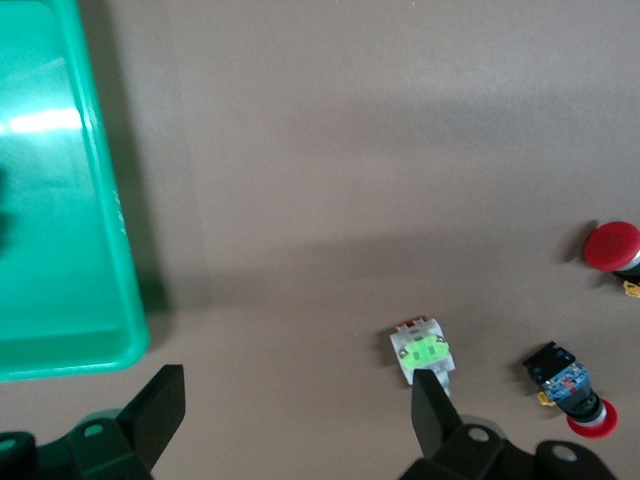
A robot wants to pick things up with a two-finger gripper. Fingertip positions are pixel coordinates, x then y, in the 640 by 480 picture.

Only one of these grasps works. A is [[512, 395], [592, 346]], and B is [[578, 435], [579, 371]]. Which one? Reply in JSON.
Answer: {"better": "A", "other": "finger_hits_object"}

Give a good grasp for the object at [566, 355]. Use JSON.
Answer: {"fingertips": [[550, 411], [594, 379]]}

